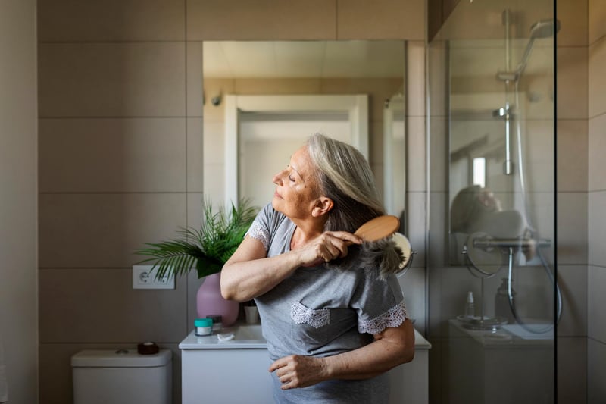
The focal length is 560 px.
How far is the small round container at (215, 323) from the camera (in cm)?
192.4
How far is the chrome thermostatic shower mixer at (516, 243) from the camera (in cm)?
138.1
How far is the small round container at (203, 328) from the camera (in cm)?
182.5
